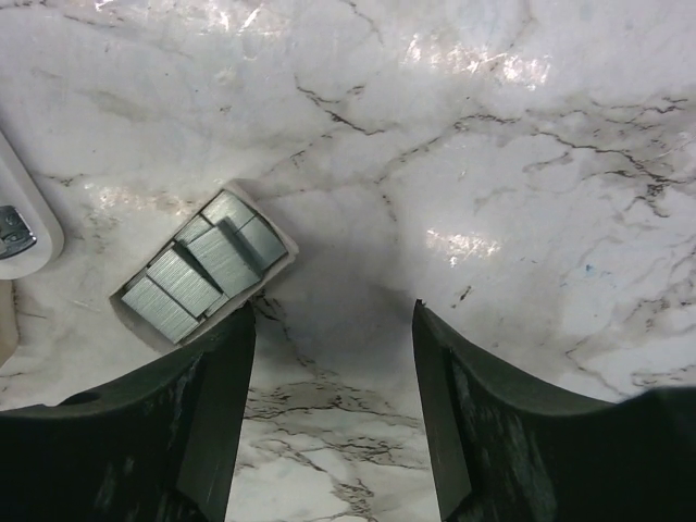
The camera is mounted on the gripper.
[request] Work out how far the spot at (x=113, y=422) is from the camera's viewpoint. (Unit: meters) Leave out the unit.
[reply] 0.061
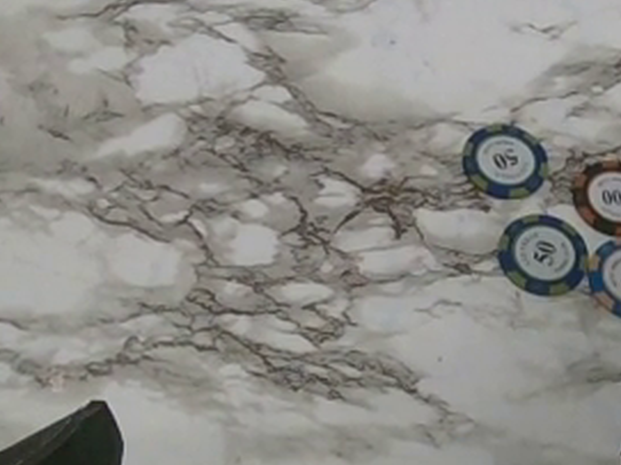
[request] Work out how far the spot at (x=189, y=179) is from the camera's viewpoint. (Unit: meters) Leave out the unit.
[reply] 0.404
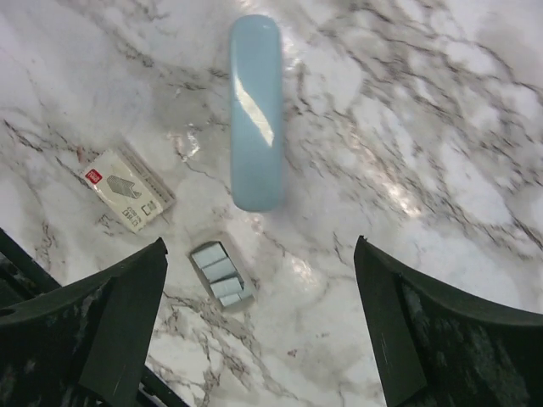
[request] Work out how far the spot at (x=476, y=259) is from the camera's viewpoint. (Unit: meters) Leave out the unit.
[reply] 0.242
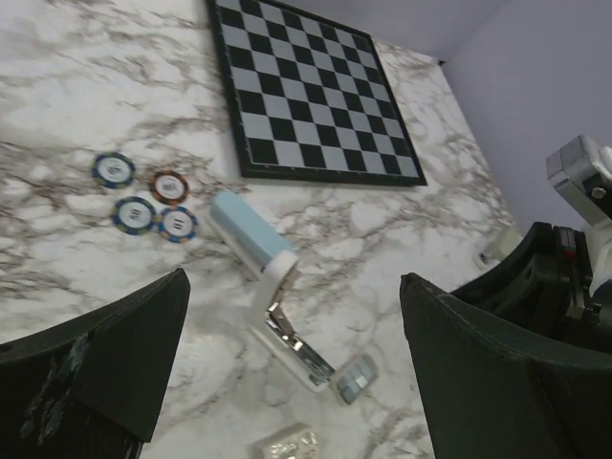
[request] Work out how far the spot at (x=531, y=176) is from the camera's viewpoint. (Unit: meters) Leave out the unit.
[reply] 0.745
